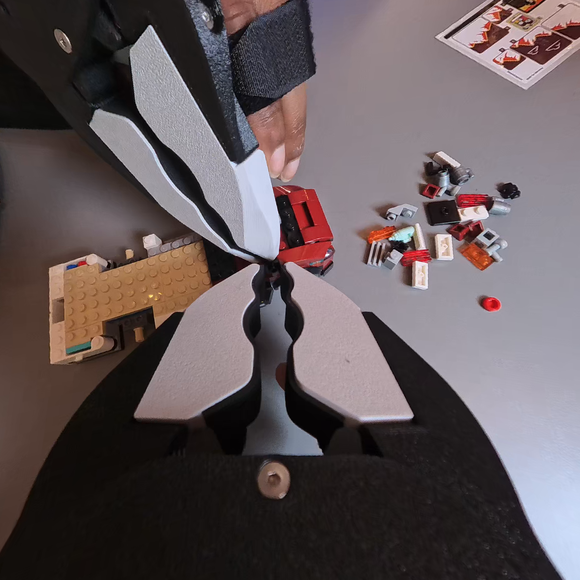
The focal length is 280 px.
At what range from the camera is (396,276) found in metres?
0.177

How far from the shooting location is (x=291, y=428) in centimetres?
15.7

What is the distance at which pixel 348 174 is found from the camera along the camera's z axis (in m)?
0.201

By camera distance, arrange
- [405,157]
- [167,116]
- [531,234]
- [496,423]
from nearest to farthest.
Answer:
[167,116] < [496,423] < [531,234] < [405,157]

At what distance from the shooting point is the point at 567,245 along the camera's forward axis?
0.174 meters

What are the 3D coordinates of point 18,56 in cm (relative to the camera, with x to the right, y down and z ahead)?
(-9.9, -8.5, 9.3)

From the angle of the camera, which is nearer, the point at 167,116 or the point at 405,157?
the point at 167,116

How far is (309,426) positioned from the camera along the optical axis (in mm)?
74

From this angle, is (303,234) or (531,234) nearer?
(303,234)

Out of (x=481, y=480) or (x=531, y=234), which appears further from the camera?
(x=531, y=234)

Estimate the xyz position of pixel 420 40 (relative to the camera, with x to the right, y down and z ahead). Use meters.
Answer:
(0.106, -0.206, 0.232)

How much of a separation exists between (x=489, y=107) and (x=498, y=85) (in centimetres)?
2.2

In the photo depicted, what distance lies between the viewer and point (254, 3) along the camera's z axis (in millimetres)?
83

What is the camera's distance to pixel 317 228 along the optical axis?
154 mm

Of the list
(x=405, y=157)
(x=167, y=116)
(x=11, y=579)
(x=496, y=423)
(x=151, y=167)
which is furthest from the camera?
(x=405, y=157)

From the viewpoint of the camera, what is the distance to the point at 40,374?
17.6 cm

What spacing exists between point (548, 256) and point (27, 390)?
33.5cm

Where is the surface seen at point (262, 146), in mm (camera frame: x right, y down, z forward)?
(-12, -57, 109)

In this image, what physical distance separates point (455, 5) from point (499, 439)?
33.0 centimetres

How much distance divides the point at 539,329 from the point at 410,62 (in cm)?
21.8

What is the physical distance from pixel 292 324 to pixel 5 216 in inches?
10.86

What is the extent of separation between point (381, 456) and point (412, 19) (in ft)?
1.087

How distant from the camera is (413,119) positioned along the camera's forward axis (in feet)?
0.688
